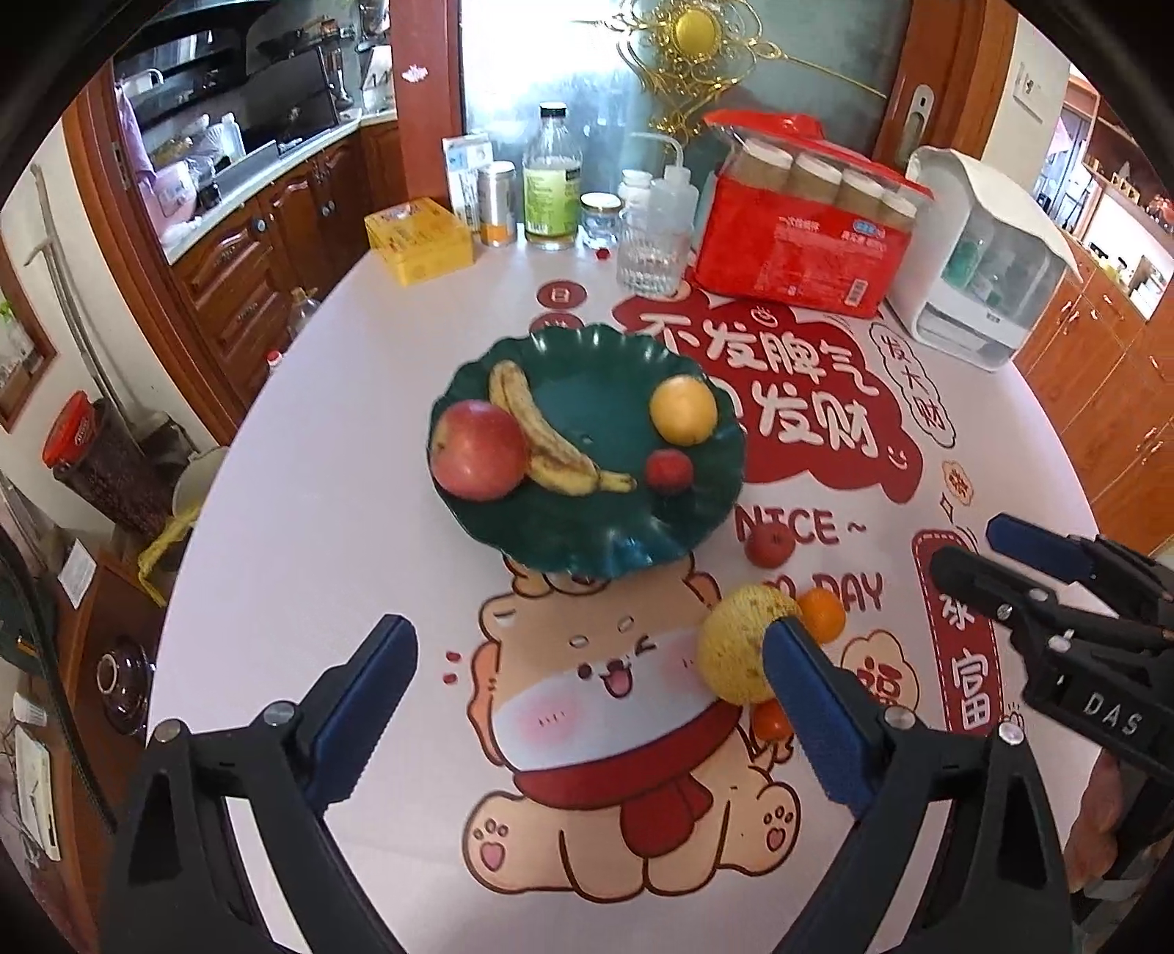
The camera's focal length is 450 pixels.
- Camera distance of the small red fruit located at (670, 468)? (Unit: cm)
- 30.8cm
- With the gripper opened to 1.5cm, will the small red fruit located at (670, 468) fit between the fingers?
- no
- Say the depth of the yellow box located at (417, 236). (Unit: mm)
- 458mm
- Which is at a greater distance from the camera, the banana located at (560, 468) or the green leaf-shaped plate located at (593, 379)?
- the green leaf-shaped plate
